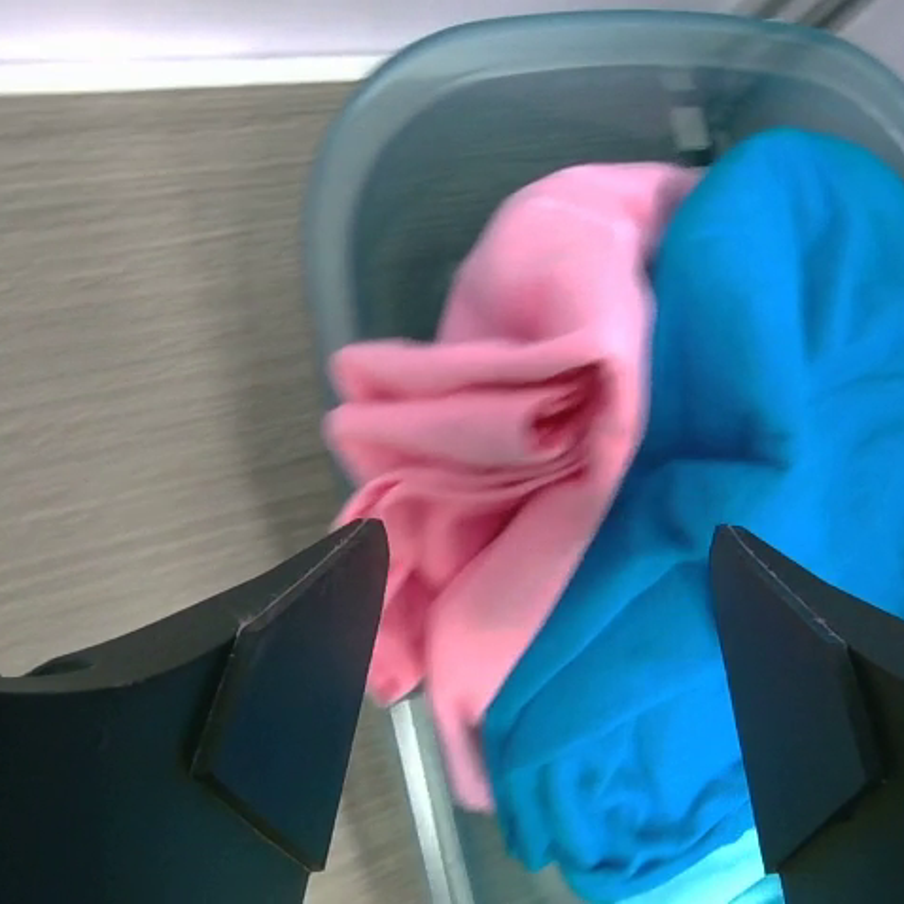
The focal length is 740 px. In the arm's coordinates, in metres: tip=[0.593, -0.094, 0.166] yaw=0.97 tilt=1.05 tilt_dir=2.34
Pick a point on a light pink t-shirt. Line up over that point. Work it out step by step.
Light pink t-shirt: at (500, 452)
Going straight down, the gripper lands at: (504, 540)
Offset right in the picture ≈ -0.004 m
Offset up in the picture ≈ 0.019 m
Picture right, in the arm's axes = (cos(yaw), sin(yaw)) = (cos(0.97), sin(0.97)) = (0.565, 0.825)
Picture up, in the arm's axes = (-sin(yaw), cos(yaw)) = (-0.825, 0.565)
Move = offset right · picture right + offset up · picture up = -0.004 · (0.565, 0.825) + 0.019 · (-0.825, 0.565) = (-0.018, 0.007) m
Goal = tip + move = (0.593, -0.094) + (-0.018, 0.007) = (0.575, -0.087) m
Distance to move = √((-0.018)² + 0.007²) = 0.019 m
Already lined up (within 0.02 m)? 0.019 < 0.02, so yes
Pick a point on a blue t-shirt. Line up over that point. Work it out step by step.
Blue t-shirt: at (857, 415)
Going straight down, the gripper lands at: (504, 540)
Offset right in the picture ≈ 0.117 m
Offset up in the picture ≈ 0.040 m
Picture right, in the arm's axes = (cos(yaw), sin(yaw)) = (cos(0.97), sin(0.97)) = (0.565, 0.825)
Picture up, in the arm's axes = (-sin(yaw), cos(yaw)) = (-0.825, 0.565)
Move = offset right · picture right + offset up · picture up = 0.117 · (0.565, 0.825) + 0.040 · (-0.825, 0.565) = (0.033, 0.119) m
Goal = tip + move = (0.593, -0.094) + (0.033, 0.119) = (0.626, 0.025) m
Distance to move = √(0.033² + 0.119²) = 0.123 m
Already lined up (within 0.02 m)? 0.123 ≥ 0.02, so no
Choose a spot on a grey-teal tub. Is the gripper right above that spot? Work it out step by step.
Grey-teal tub: at (519, 53)
Going straight down, the gripper lands at: (504, 540)
Offset right in the picture ≈ 0.009 m
Offset up in the picture ≈ 0.147 m
Picture right, in the arm's axes = (cos(yaw), sin(yaw)) = (cos(0.97), sin(0.97)) = (0.565, 0.825)
Picture up, in the arm's axes = (-sin(yaw), cos(yaw)) = (-0.825, 0.565)
Move = offset right · picture right + offset up · picture up = 0.009 · (0.565, 0.825) + 0.147 · (-0.825, 0.565) = (-0.116, 0.090) m
Goal = tip + move = (0.593, -0.094) + (-0.116, 0.090) = (0.477, -0.004) m
Distance to move = √((-0.116)² + 0.090²) = 0.147 m
Lined up (within 0.02 m)? 0.147 ≥ 0.02, so no
